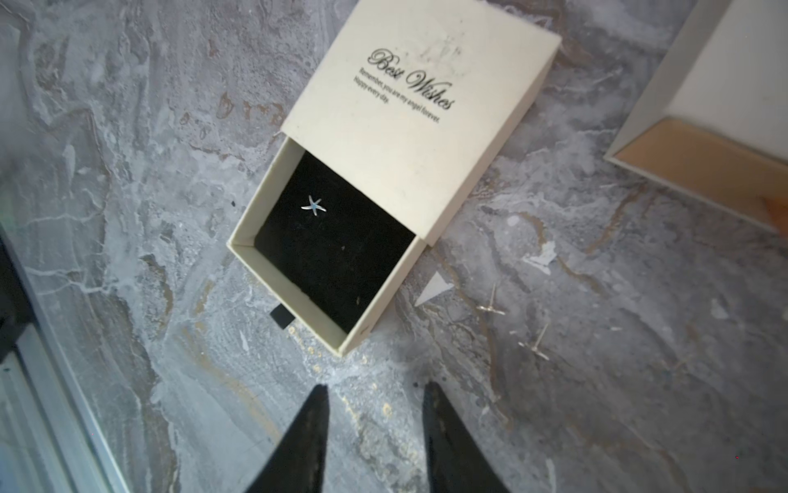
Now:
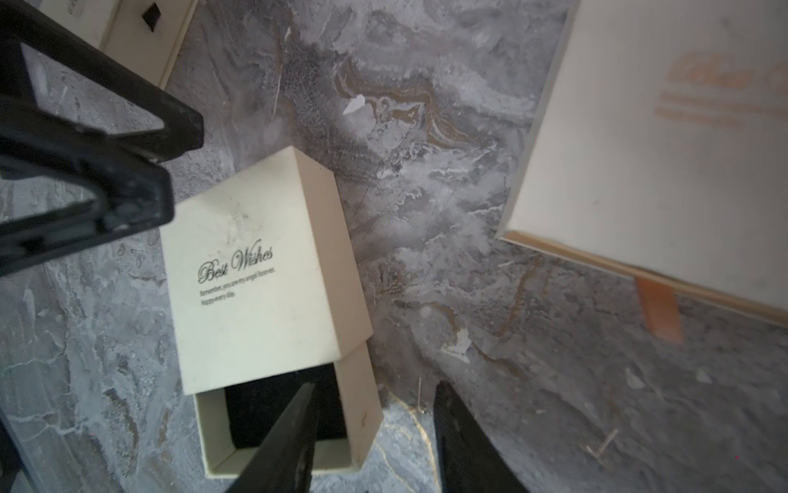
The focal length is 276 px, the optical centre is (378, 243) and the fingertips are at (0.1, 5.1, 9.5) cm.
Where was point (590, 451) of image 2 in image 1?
[659, 370]
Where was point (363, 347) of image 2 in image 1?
[437, 246]
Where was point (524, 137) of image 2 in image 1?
[654, 66]
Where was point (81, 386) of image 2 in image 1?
[115, 248]
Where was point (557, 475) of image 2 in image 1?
[620, 389]
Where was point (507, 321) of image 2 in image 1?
[598, 240]
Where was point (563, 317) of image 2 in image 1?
[658, 243]
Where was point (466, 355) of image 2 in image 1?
[548, 267]
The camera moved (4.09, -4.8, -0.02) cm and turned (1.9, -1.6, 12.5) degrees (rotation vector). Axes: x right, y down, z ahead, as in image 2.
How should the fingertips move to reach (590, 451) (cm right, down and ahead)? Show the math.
Same point in image 1: (659, 370)
Lens distortion: small
With the camera's turn undone = (659, 370) rotated by (-1.9, 1.6, -12.5) degrees = (702, 317)
Disparity in y = 317 - 451 = -134 px
Pixels from centre = 317 - 243 = 74 px
Depth = (focal length * move down - pixels from centre * move ahead) / disparity = (276 * (-4.8) - 74 * (-0.02)) / (-134) = (-1324.8 - (-1.48)) / (-134) = -1323.32 / (-134) = 9.9 cm
Right of the camera ≈ 7.6 cm
Down from the camera ≈ 6.9 cm
From the fingertips = (right, down, depth) - fingertips = (7.6, 6.9, 9.9) - (0.1, 5.1, 9.5) = (7.5, 1.8, 0.4) cm
If I closed now, would that point be between the fingertips? no
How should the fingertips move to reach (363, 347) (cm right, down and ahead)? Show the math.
Same point in image 1: (437, 246)
Lens distortion: small
With the camera's turn undone = (437, 246) rotated by (-1.9, 1.6, -12.5) degrees = (445, 241)
Disparity in y = 241 - 347 = -106 px
Pixels from centre = 241 - 243 = -2 px
Depth = (focal length * move down - pixels from centre * move ahead) / disparity = (276 * (-4.8) - (-2) * (-0.02)) / (-106) = (-1324.8 - 0.04) / (-106) = -1324.84 / (-106) = 12.5 cm
Right of the camera ≈ -0.7 cm
Down from the camera ≈ 4.4 cm
From the fingertips = (right, down, depth) - fingertips = (-0.7, 4.4, 12.5) - (0.1, 5.1, 9.5) = (-0.8, -0.7, 3.0) cm
If I closed now, would that point be between the fingertips? no
